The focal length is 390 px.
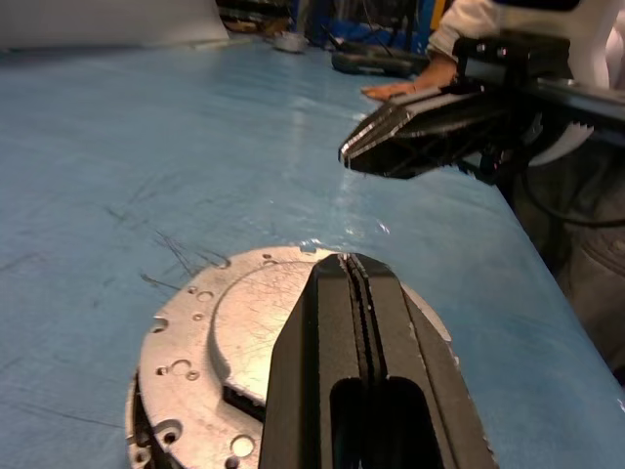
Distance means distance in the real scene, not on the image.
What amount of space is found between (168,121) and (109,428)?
12.86 inches

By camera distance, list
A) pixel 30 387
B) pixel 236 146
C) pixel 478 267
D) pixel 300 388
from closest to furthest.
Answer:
pixel 300 388 < pixel 30 387 < pixel 478 267 < pixel 236 146

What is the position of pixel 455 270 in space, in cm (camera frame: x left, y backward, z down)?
(-8.9, -24.1, 2.0)

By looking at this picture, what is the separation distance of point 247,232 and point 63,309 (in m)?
0.103

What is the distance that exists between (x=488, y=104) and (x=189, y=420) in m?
0.156

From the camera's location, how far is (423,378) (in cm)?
6.0

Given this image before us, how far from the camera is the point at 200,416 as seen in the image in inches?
3.83

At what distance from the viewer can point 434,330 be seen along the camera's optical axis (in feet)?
0.233

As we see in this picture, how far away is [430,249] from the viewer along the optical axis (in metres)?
0.257

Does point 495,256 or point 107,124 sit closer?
point 495,256

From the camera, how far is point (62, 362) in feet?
0.461

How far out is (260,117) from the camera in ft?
1.477

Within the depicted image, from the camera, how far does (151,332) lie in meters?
0.118

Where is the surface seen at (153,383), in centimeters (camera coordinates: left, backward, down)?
(4.3, -10.4, 4.0)

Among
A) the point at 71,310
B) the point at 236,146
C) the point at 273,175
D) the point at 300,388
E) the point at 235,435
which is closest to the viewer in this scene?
the point at 300,388

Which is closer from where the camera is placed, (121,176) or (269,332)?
(269,332)

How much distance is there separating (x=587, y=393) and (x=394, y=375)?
16.5cm

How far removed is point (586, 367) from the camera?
0.186 metres

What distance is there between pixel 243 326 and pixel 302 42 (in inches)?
42.28

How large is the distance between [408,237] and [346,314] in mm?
204

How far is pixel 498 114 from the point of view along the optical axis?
154 mm

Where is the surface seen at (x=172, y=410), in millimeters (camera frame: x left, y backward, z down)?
(36, -98, 45)

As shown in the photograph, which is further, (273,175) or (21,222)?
(273,175)
